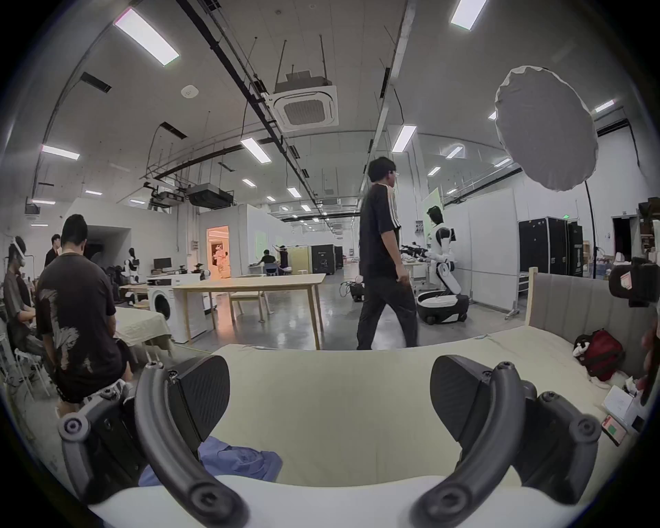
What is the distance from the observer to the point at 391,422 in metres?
0.450

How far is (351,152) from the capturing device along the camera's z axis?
266.53 inches

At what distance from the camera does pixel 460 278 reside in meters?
3.074

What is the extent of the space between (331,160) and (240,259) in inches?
210.24

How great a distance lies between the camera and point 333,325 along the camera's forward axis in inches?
107.30

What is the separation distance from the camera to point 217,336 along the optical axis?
2.237 meters

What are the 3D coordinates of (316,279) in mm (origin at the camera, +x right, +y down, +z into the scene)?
(-142, 150, 1993)

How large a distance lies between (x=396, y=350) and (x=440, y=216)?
2.067m

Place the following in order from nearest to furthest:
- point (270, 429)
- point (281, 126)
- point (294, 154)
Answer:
1. point (270, 429)
2. point (281, 126)
3. point (294, 154)

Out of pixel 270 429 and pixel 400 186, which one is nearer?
pixel 270 429

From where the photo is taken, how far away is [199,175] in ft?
19.814

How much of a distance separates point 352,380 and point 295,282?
48.80 inches

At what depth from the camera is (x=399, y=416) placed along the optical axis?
18.55 inches

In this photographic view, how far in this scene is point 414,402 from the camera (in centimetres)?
52.2

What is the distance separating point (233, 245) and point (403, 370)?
23.546 feet

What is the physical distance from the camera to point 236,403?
1.792 ft

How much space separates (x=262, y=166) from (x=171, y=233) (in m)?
4.554

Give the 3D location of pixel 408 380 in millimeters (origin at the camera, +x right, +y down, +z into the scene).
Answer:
(318, 467, 660)

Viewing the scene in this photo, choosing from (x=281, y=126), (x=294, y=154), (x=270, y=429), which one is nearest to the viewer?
(x=270, y=429)

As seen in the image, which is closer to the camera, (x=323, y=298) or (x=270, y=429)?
(x=270, y=429)

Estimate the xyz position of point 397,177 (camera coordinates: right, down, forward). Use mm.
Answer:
(2125, -2727, 5523)

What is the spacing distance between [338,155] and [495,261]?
675.3 centimetres
